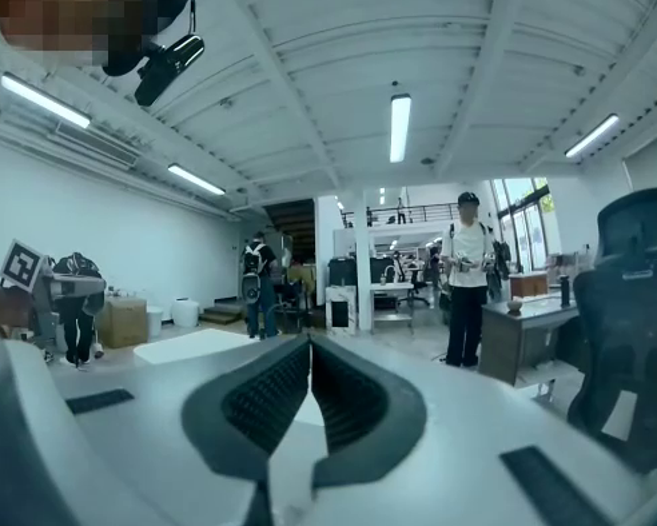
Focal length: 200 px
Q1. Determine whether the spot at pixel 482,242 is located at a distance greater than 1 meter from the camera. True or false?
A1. True.

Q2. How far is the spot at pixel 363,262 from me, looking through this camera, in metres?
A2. About 3.73 meters.

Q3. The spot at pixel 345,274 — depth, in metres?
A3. About 4.05 meters.

